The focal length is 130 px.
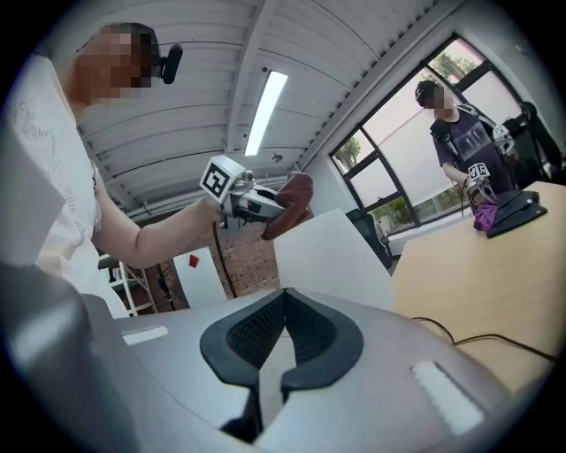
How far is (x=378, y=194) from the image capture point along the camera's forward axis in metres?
2.25

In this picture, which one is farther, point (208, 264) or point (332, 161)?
point (332, 161)

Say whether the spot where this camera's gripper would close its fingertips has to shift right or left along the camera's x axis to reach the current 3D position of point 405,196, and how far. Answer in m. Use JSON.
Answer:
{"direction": "right", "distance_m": 2.057}

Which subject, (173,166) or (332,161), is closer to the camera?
(173,166)

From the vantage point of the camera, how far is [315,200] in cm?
336.6

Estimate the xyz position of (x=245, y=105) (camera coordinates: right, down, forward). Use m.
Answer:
(-0.517, -1.530, 1.399)

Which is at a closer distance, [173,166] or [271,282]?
[173,166]

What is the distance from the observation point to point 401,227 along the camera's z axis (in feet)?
6.74

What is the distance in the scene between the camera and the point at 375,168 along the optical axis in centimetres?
214.6

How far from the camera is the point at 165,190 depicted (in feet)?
6.74

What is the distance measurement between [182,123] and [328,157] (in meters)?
2.80

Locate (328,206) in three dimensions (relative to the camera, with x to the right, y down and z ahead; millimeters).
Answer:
(1035, -365, 3068)

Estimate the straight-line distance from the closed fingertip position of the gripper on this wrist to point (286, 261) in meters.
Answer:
0.12

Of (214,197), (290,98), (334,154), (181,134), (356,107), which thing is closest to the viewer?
(214,197)

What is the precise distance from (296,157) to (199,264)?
302.5 centimetres

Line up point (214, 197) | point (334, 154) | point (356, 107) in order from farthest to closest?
point (334, 154) → point (356, 107) → point (214, 197)

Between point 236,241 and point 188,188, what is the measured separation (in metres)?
1.49

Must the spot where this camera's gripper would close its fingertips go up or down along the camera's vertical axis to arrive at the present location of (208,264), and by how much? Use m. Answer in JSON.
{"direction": "down", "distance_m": 0.533}

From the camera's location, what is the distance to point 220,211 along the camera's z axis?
0.28 meters

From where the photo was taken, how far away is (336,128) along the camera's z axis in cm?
222.4

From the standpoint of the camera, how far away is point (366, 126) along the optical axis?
1987mm

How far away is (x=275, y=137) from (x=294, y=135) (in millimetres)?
412

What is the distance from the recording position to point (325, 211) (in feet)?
10.49

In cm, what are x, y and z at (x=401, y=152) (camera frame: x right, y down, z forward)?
(196.3, -116.4, 166.8)

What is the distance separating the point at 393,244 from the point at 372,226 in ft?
2.89

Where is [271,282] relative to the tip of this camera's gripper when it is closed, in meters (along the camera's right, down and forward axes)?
(-0.250, 1.168, 2.447)

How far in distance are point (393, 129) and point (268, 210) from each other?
280.7 cm
